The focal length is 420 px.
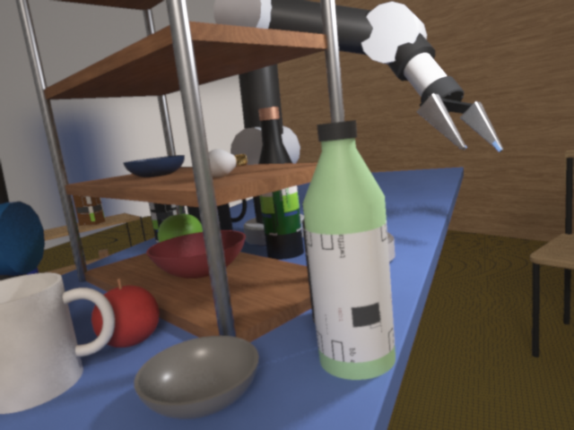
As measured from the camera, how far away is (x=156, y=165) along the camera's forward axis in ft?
1.847

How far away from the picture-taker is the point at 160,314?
1.604 feet

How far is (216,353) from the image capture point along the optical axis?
36.7 centimetres

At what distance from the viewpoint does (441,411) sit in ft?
5.186

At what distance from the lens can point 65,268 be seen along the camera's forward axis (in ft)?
6.402

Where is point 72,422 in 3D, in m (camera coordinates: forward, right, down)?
(0.321, -0.163, 0.157)

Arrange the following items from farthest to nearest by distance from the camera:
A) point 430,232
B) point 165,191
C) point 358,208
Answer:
point 430,232
point 165,191
point 358,208

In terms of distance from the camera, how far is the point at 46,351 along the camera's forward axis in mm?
350

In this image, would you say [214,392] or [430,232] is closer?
[214,392]

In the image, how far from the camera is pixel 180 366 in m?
0.359

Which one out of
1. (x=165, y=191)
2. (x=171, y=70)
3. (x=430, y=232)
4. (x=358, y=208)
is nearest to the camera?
(x=358, y=208)

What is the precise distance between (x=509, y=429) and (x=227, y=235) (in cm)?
137.4

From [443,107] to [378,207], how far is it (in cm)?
34.7

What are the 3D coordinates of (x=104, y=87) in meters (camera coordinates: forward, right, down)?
(0.557, -0.240, -0.168)

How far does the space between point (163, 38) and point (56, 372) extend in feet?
0.970

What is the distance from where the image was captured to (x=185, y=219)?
2.215 feet

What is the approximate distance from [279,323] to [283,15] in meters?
0.497

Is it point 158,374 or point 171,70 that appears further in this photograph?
point 171,70

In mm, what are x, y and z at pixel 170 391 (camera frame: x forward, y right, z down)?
(338, -93, 140)

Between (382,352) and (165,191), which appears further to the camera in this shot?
(165,191)

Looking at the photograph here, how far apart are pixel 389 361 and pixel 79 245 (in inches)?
20.32

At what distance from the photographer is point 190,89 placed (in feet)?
1.117

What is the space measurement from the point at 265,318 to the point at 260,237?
32.1 centimetres
